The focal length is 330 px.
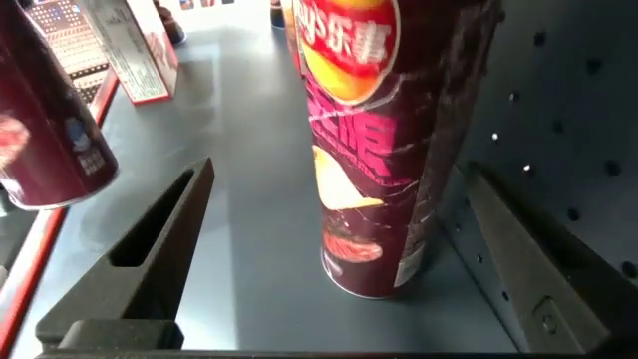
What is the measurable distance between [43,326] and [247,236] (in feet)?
0.632

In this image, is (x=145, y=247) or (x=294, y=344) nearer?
(x=145, y=247)

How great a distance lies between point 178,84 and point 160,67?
0.153ft

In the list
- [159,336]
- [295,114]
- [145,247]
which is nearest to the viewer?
[159,336]

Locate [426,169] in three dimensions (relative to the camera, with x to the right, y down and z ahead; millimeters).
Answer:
(41, -4, 124)

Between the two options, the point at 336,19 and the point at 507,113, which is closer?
the point at 336,19

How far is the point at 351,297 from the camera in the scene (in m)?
0.216

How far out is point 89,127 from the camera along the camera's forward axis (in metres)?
0.231

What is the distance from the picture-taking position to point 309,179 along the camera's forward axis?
29.3 cm

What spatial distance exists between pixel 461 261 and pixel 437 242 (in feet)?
0.066

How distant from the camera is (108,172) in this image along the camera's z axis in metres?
0.248

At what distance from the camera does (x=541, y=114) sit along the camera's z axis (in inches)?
5.18

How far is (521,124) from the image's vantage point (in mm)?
142

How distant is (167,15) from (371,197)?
48.1cm

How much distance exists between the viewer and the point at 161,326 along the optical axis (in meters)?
0.063

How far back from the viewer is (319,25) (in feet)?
0.320

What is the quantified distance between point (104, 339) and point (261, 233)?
0.196 metres

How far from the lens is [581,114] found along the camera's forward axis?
11.5 centimetres

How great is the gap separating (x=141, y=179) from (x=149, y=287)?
0.871ft

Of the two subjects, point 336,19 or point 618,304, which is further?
point 336,19

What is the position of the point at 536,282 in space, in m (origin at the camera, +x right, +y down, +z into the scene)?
(0.056, 0.026, 0.083)

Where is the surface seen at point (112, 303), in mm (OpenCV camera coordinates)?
(-43, 26, 67)

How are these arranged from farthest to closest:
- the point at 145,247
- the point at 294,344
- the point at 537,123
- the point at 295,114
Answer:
the point at 295,114 → the point at 294,344 → the point at 537,123 → the point at 145,247
